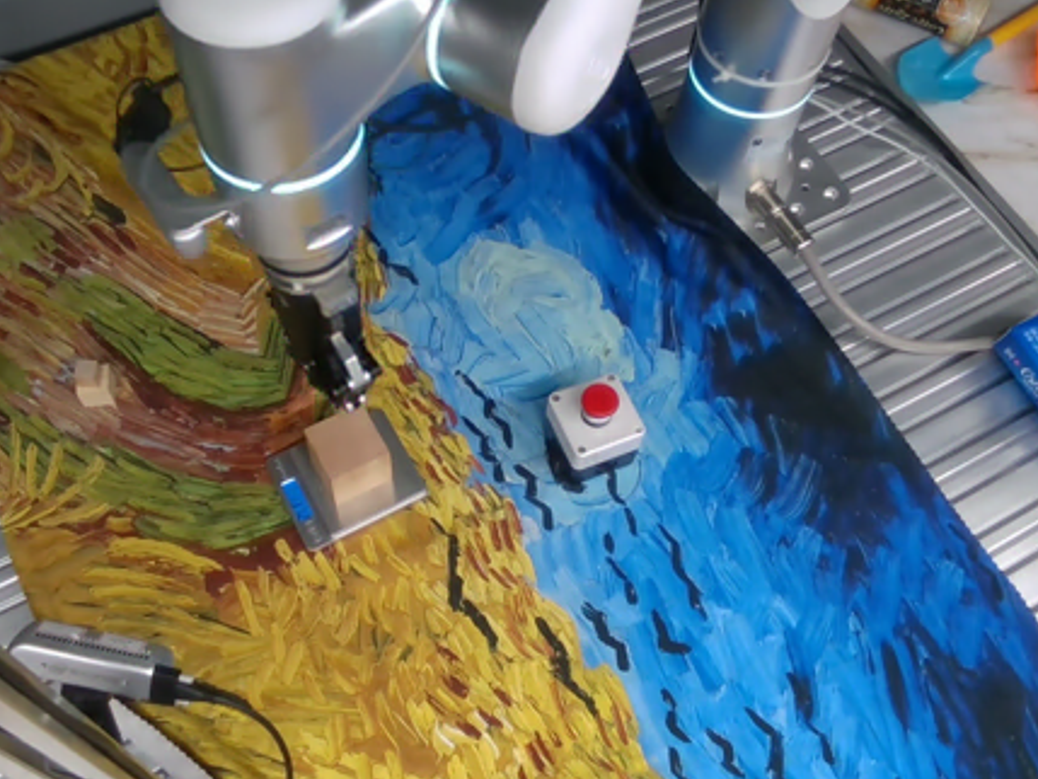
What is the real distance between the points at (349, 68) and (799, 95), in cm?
60.0
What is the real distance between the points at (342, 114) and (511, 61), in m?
0.103
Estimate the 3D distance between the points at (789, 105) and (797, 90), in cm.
1.9
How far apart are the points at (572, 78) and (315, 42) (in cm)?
14.1
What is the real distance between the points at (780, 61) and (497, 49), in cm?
49.4
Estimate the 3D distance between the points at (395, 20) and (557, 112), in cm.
10.3
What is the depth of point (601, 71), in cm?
63.9
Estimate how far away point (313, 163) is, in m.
0.652
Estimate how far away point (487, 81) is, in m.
0.629
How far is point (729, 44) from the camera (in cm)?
102.4
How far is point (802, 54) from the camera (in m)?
1.010
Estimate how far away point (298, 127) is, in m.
0.623
